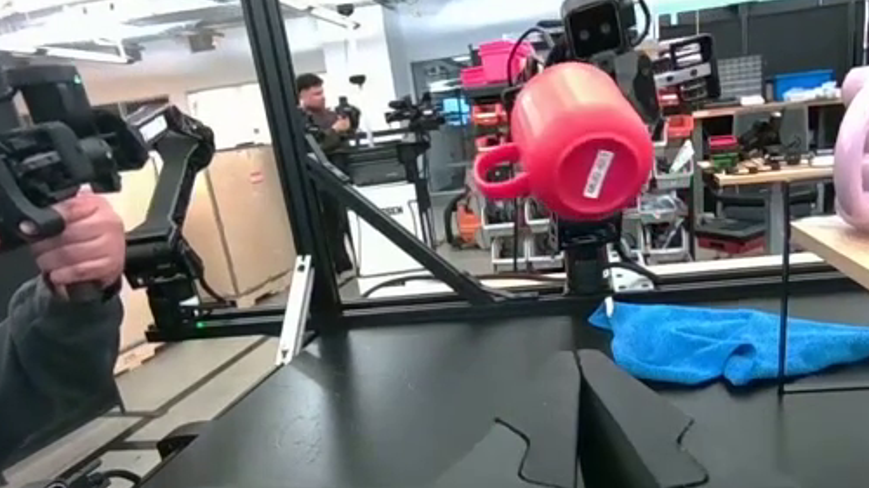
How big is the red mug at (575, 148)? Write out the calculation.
Physical span: about 8.9 cm
Endpoints: (541, 200), (616, 86)
Span in pixels = sqrt((616 - 541)^2 + (200 - 86)^2) = 136 px
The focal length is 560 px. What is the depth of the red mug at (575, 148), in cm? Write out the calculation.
Depth = focal length * physical span / span in pixels = 560 * 8.9 / 136 = 36.6 cm
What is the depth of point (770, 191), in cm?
289.8
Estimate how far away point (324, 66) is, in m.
4.377
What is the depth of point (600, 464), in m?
0.080
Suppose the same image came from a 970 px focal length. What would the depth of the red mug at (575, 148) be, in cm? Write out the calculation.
Depth = focal length * physical span / span in pixels = 970 * 8.9 / 136 = 63.5 cm
